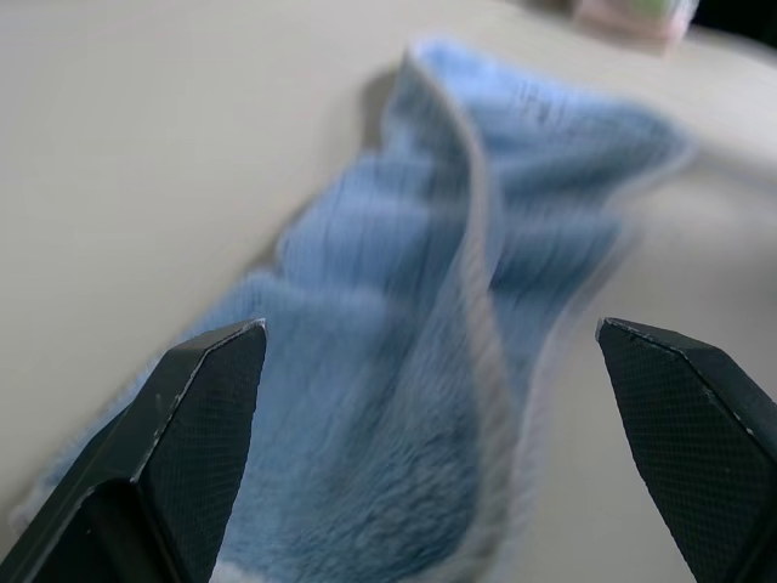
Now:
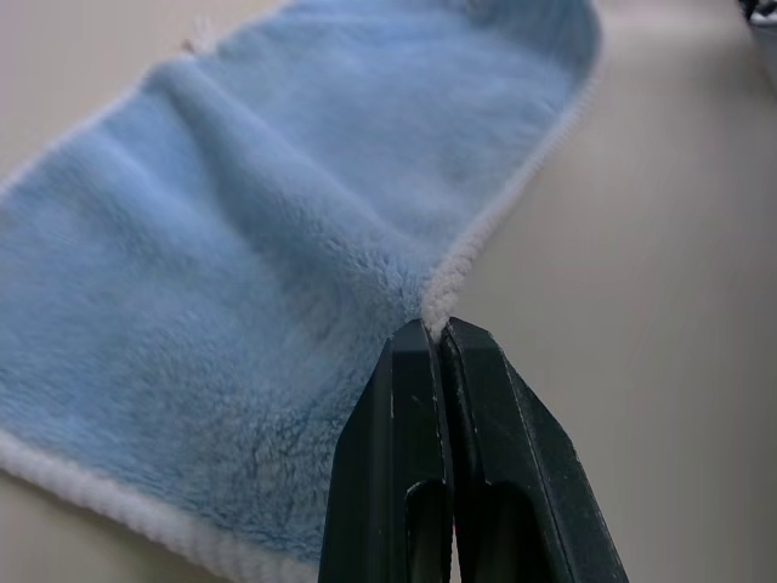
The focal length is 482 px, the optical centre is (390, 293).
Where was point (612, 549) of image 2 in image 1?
on the gripper
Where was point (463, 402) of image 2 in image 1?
on the gripper
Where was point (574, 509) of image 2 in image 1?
on the gripper
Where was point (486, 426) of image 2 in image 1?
on the gripper
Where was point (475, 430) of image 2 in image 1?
on the gripper
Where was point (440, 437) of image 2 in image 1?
on the gripper
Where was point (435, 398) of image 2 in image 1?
on the gripper
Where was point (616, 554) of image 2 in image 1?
on the gripper
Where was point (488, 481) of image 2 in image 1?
on the gripper
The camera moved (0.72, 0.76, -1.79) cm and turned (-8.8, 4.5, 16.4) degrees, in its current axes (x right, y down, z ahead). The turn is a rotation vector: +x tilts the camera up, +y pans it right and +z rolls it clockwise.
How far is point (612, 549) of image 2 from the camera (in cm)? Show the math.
Match in image 1: it moves with the camera, so can't triangulate
Depth by eye ≈ 5.3 cm
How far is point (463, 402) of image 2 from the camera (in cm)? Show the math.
Match in image 1: it moves with the camera, so can't triangulate
Depth by eye ≈ 6.7 cm
